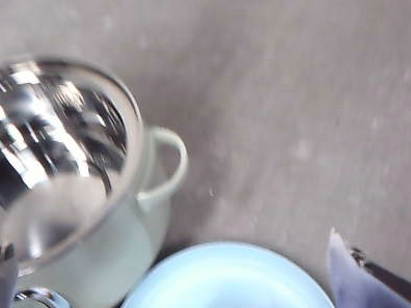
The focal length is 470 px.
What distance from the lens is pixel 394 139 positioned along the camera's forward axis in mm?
512

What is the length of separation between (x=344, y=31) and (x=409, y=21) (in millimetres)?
78

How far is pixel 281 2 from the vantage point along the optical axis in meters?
0.672

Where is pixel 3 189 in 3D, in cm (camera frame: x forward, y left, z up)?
(49.7, 21.9, -3.8)

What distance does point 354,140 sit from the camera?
0.518 m

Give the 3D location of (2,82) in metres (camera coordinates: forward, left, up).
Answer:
(0.448, 0.198, 0.070)

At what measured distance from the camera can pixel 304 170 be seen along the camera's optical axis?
19.84 inches

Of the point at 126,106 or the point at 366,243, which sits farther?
the point at 366,243

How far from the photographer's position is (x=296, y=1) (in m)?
0.670

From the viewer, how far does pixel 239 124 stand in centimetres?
55.2

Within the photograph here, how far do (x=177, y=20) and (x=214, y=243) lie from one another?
14.18 inches

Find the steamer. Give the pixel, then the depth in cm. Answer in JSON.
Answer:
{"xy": [137, 230], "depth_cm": 38.8}

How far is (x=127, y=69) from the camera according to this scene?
24.99 inches

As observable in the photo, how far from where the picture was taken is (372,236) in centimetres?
45.2

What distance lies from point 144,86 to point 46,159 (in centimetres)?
16.8

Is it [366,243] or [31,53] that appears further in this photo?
[31,53]

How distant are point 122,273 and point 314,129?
0.894 feet

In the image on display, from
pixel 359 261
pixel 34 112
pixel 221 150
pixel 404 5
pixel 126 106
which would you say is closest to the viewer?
pixel 359 261
